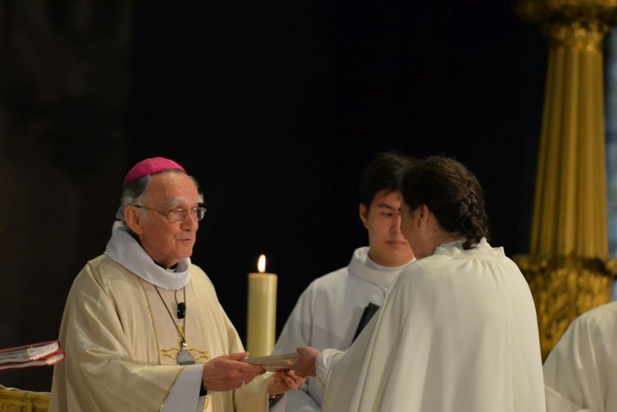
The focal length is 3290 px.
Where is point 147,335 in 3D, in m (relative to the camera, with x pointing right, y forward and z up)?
(-0.58, 11.84, -0.46)

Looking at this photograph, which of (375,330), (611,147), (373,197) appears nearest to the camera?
(375,330)

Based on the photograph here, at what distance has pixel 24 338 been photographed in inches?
619

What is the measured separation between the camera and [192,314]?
12.2 metres

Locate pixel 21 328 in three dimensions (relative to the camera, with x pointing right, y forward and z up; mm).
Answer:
(-1367, 15707, -584)

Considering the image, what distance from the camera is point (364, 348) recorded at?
10565 mm

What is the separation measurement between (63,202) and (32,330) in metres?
0.72

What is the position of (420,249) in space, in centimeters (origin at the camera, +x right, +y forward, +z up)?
(37, 1078, -14)

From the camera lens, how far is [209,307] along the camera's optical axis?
12372mm

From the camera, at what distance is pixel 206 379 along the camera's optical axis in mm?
11182

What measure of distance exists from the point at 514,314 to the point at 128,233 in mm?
1937

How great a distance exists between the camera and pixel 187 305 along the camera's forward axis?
12.1 metres

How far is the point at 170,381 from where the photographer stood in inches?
442

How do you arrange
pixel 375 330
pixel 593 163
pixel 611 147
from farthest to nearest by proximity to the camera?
pixel 611 147
pixel 593 163
pixel 375 330

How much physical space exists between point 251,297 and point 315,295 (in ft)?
7.64

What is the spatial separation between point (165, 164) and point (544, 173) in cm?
486

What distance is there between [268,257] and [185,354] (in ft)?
20.7

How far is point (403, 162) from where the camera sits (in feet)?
44.0

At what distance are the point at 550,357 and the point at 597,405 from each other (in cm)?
41

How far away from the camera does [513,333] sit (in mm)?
10526

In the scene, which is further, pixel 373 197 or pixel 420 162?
pixel 373 197

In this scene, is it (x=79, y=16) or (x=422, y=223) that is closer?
(x=422, y=223)

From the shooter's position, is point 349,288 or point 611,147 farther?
point 611,147
